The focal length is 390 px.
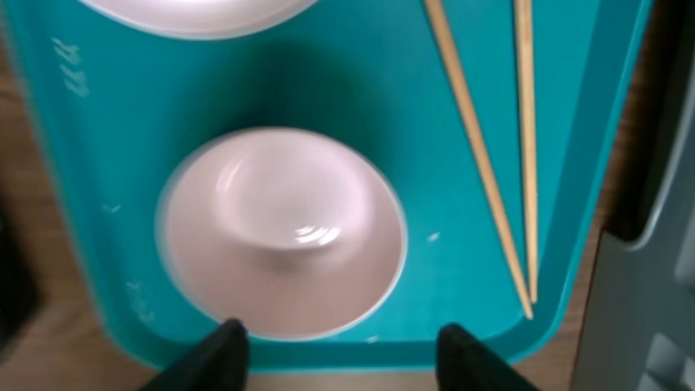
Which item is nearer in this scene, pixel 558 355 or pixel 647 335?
pixel 647 335

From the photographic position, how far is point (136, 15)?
0.18 meters

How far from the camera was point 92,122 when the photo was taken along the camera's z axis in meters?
0.21

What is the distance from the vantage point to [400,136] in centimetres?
21.7

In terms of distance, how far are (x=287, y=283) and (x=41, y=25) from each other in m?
0.18

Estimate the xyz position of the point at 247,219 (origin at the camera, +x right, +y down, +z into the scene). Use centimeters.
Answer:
(-5.8, 1.4, 22.9)

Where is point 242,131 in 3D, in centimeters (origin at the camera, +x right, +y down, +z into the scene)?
(-5.6, -3.4, 20.9)

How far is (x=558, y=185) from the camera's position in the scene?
0.755 feet

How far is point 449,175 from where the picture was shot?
22.6 centimetres

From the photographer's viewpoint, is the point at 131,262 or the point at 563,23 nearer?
the point at 563,23

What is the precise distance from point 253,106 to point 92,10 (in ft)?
0.29

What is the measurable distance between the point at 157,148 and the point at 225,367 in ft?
0.58

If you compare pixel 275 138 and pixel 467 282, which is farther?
pixel 467 282

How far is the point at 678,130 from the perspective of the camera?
18.6 cm

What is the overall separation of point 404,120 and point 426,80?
0.95 inches

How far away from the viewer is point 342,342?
278 mm

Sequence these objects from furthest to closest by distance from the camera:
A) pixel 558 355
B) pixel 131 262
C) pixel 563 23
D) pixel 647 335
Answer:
pixel 558 355 → pixel 131 262 → pixel 647 335 → pixel 563 23

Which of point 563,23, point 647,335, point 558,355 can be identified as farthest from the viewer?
point 558,355

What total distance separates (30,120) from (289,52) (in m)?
0.15

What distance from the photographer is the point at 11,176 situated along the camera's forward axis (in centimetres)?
22.9

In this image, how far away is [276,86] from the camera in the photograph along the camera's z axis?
0.676 feet

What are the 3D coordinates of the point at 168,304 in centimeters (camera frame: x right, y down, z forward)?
(-12.3, 7.5, 26.4)

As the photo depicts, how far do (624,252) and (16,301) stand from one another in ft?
1.23
